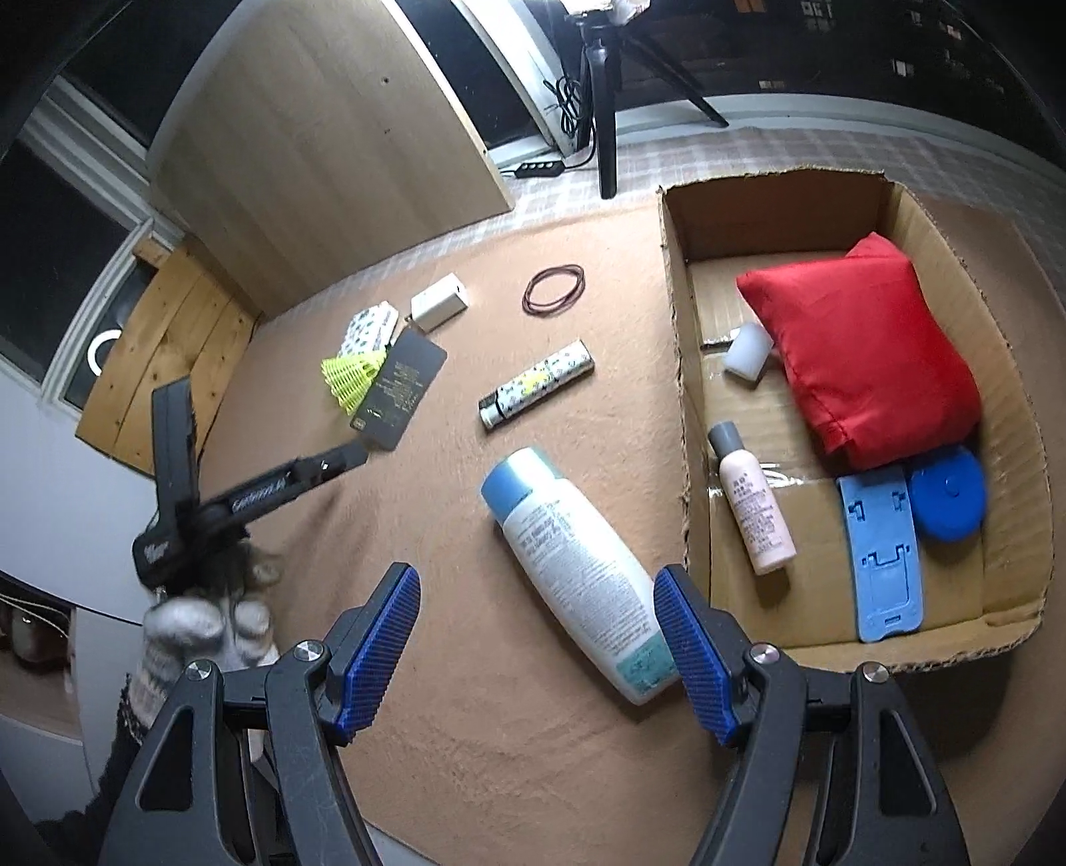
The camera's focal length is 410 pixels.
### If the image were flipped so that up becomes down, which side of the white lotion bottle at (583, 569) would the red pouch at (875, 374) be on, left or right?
Right.

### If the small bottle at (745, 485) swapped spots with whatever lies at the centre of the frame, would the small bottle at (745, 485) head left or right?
Left.

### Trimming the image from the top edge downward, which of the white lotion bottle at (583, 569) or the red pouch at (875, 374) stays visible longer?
The white lotion bottle.

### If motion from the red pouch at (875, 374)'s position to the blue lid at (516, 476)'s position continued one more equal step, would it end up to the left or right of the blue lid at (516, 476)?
Left.

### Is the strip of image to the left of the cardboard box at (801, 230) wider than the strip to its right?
Yes.

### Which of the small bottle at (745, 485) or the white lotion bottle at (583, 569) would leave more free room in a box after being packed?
The small bottle.

